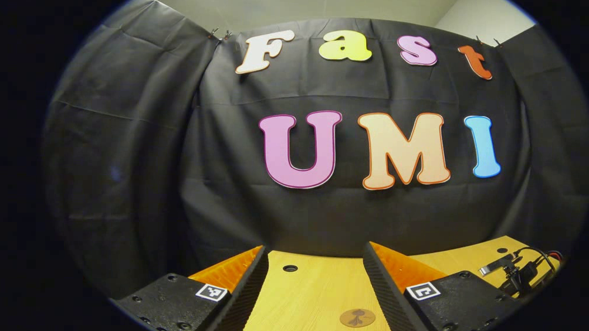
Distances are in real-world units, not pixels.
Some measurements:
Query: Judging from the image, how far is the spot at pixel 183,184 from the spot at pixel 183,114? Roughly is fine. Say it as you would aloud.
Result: thirty-six centimetres
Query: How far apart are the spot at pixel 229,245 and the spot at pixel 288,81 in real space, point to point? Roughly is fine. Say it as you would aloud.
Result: eighty-three centimetres
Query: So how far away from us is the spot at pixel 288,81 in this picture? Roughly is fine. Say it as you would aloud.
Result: seventy-two centimetres
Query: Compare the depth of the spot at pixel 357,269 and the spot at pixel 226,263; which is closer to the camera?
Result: the spot at pixel 226,263
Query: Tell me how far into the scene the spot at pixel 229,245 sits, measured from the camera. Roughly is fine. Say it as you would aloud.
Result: seventy-one centimetres
